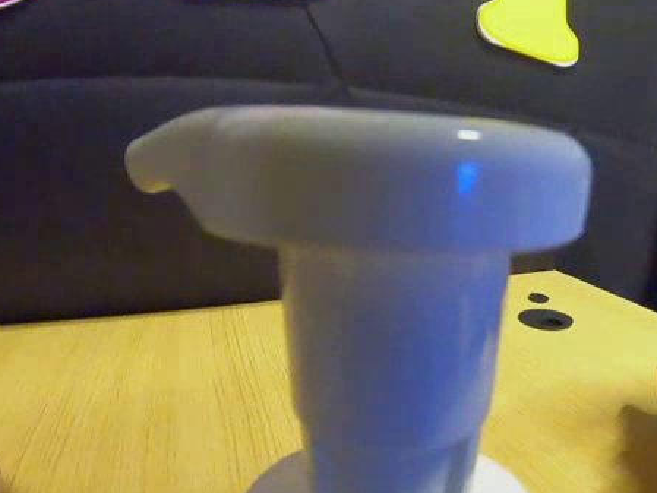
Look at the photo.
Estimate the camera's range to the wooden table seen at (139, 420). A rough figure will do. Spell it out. Twenty-six centimetres.
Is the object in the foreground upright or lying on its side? It is standing upright.
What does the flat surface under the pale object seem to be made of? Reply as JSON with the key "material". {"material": "wood"}
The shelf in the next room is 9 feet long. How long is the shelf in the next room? 9 feet
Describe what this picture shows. A pale, glossy object with a wide top, a small spout-like tip and a narrower stem stands on a light wooden surface in front of a dark padded backdrop with a yellow shape on it.
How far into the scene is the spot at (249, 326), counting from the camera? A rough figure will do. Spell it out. Forty-one centimetres.
